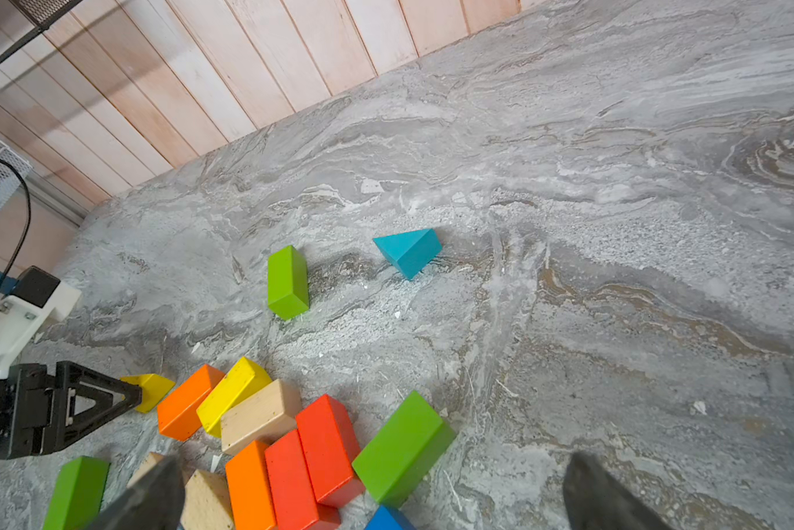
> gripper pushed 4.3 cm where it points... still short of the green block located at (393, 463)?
yes
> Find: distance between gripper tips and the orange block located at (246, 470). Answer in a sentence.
The orange block located at (246, 470) sits 23.0 cm from the gripper's fingertips.
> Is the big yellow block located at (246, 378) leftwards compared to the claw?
yes
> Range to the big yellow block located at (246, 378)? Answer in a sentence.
The big yellow block located at (246, 378) sits 33.3 cm from the camera.
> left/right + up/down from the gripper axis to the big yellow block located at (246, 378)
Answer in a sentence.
Aligning the claw with the big yellow block located at (246, 378) in the gripper frame takes 11.4 cm to the left and 14.8 cm down.
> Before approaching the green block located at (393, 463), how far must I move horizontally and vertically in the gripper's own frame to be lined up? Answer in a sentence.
Aligning the claw with the green block located at (393, 463) in the end effector's frame takes 0.9 cm to the right and 12.5 cm down.
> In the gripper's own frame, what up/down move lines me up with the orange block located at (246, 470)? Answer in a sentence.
The up/down offset of the orange block located at (246, 470) from the tool axis, in the gripper's frame, is 16.8 cm down.
